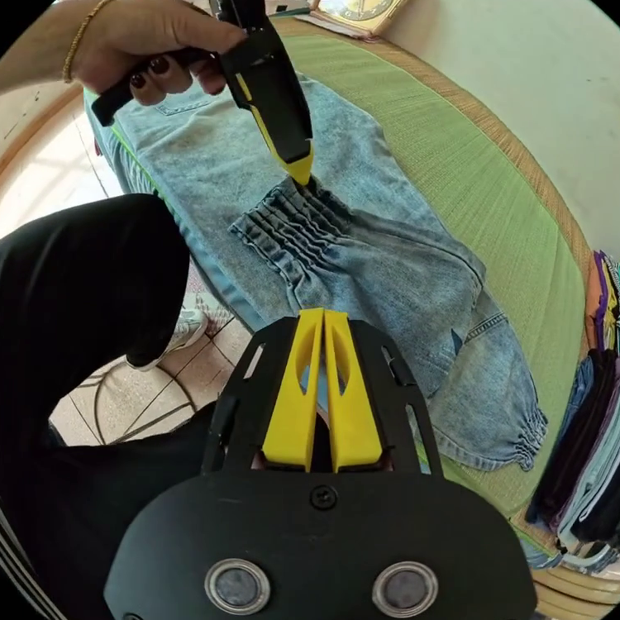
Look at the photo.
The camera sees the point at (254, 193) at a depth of 0.163 metres.
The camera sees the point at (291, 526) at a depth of 0.037 metres.
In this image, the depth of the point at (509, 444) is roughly 0.161 metres.
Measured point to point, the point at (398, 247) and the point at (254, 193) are 0.119 metres apart.
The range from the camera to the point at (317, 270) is 0.154 metres.
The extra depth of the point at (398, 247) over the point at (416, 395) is 0.095 metres.
